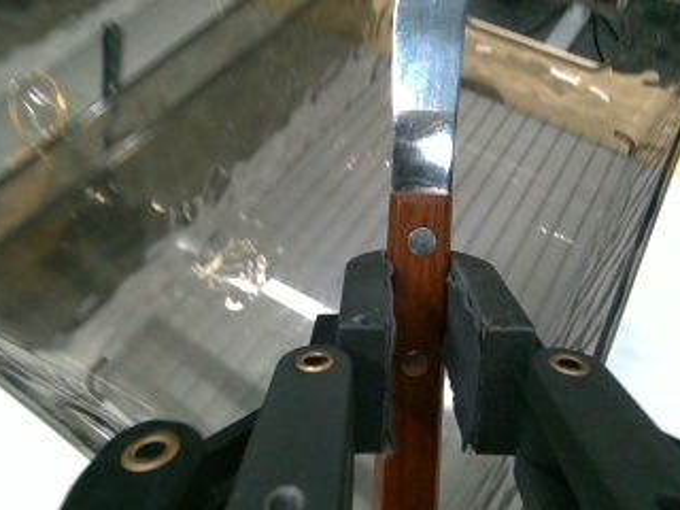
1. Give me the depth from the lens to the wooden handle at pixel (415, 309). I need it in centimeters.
8.8
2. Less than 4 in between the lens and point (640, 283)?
no
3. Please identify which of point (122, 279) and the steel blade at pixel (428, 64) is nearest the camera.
steel blade at pixel (428, 64)
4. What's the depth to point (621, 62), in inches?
8.7
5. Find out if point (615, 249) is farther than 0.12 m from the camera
yes
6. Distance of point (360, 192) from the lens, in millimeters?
232
